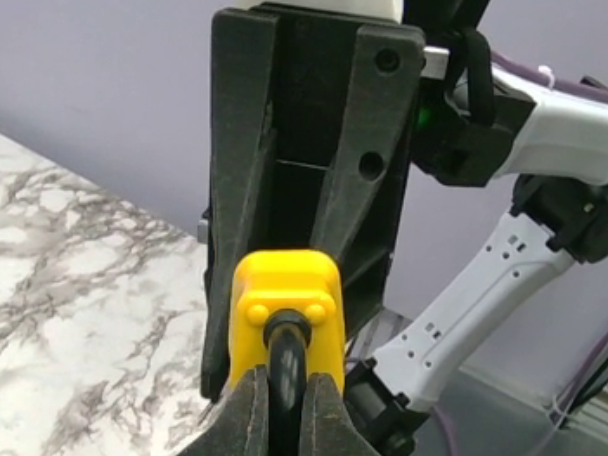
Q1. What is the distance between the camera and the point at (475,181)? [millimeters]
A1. 371 millimeters

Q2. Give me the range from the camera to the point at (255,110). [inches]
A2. 8.9 inches

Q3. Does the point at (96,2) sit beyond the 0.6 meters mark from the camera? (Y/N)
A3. Y

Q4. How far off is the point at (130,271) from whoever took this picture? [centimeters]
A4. 84.9 centimeters

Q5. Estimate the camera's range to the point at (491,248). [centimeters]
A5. 60.0 centimeters

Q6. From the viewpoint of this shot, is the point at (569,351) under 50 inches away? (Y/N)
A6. Y

